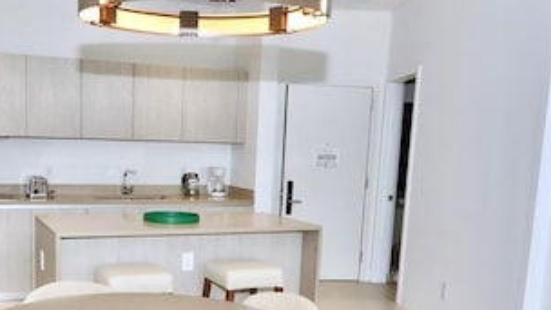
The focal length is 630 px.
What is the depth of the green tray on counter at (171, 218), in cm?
429.1
